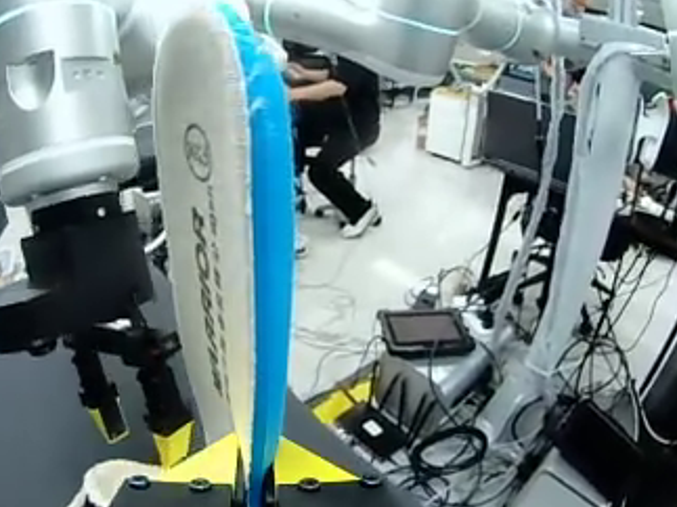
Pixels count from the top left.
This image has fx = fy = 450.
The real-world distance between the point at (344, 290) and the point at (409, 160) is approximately 2.31m.
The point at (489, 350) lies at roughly 1.25m from the camera.
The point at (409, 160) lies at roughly 4.04m from the camera.
